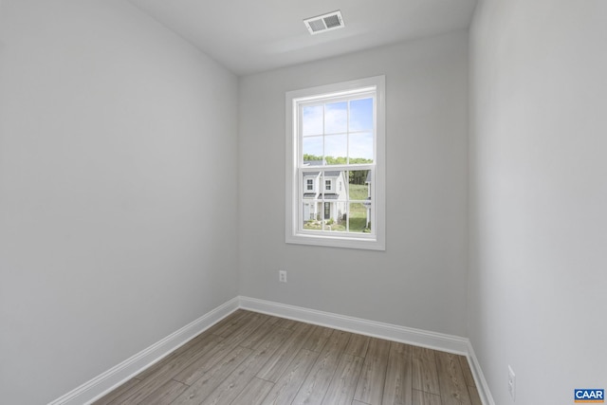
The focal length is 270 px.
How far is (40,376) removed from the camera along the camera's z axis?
1.48 metres

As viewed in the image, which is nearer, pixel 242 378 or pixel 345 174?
pixel 242 378

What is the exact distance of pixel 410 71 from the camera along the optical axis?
2383 millimetres

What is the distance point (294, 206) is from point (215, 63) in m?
1.71

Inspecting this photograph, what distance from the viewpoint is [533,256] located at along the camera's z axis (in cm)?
108

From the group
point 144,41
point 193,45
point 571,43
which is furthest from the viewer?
point 193,45

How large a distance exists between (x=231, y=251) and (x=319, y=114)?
5.98ft

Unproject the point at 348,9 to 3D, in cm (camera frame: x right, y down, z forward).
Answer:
(34, -146, 200)

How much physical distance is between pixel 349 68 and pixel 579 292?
95.8 inches

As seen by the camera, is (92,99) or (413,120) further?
(413,120)

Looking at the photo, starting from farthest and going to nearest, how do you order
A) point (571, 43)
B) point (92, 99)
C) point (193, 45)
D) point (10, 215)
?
point (193, 45)
point (92, 99)
point (10, 215)
point (571, 43)

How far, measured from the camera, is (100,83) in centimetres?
175

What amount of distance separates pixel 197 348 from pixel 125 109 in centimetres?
202

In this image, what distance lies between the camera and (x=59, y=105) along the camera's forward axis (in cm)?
155

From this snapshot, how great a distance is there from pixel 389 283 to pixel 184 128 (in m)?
2.37

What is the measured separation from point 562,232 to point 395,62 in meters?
2.08

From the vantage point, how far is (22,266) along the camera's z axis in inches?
55.6

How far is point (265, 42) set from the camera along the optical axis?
2451 mm

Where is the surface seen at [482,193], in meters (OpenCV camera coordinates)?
(1.23, -0.07, 1.82)

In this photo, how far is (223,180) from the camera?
2.90 m

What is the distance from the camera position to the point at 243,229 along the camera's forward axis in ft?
10.2

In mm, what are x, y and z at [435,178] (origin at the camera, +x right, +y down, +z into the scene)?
(1154, -207, 2314)

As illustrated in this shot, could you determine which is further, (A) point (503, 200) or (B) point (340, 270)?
(B) point (340, 270)
